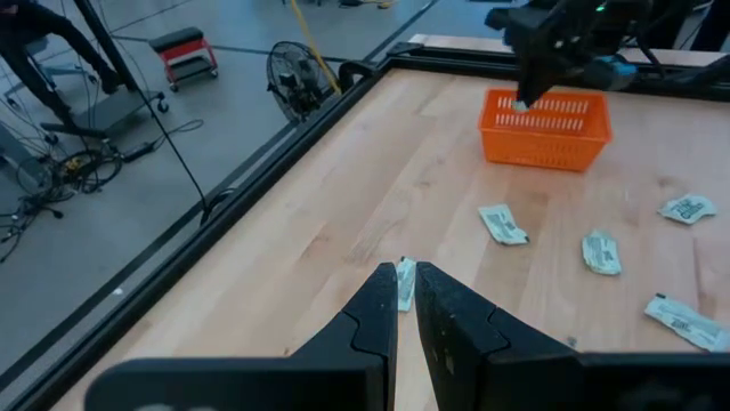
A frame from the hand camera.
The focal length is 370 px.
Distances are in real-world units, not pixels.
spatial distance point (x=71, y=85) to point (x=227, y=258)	11.1 ft
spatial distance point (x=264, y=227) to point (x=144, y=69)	11.8 ft
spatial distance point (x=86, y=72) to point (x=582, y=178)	11.2 ft
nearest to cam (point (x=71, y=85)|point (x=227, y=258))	point (x=227, y=258)
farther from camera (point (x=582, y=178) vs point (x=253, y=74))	point (x=253, y=74)
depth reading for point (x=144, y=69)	10.7 ft
